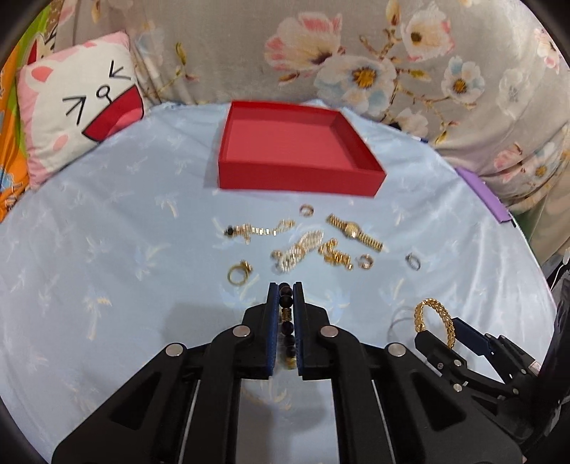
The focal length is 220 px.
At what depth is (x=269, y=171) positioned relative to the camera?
27.2 centimetres

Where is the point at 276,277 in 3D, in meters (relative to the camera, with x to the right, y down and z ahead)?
(-0.008, 0.044, 0.209)

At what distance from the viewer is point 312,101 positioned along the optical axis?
49.9 centimetres

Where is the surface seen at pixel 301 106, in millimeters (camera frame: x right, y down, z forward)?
(37, -273, 421)

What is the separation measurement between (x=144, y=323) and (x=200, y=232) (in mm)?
117

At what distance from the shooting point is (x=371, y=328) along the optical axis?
0.183 meters

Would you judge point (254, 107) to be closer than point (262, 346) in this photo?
No

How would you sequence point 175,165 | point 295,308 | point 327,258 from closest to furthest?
point 295,308
point 327,258
point 175,165

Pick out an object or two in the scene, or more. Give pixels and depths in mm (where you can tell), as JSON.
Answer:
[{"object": "pale blue palm-print cloth", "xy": [106, 268], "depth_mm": 174}, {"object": "dark beaded bracelet", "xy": [286, 303]}]

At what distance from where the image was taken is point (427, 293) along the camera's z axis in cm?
21.9

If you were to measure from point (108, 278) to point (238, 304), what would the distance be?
14.2cm

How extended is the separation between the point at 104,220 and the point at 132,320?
149 millimetres

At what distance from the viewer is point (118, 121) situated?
0.349m

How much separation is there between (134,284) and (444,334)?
336mm

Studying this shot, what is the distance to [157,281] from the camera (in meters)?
0.181

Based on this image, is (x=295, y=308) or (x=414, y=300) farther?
(x=414, y=300)

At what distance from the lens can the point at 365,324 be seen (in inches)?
7.30

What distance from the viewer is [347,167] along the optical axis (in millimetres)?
375
